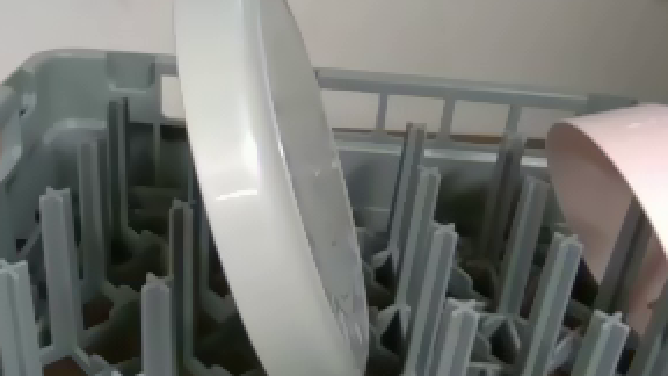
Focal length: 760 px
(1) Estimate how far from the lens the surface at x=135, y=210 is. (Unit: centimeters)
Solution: about 44.2 cm
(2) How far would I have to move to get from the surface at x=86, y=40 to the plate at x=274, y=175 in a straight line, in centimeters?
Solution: about 41.3 cm
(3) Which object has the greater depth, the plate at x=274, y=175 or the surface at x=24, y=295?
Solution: the surface at x=24, y=295
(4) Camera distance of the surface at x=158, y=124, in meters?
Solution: about 0.449 m
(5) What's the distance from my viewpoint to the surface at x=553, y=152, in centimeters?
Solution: about 41.2 cm
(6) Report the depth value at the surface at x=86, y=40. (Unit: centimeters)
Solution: about 57.9 cm
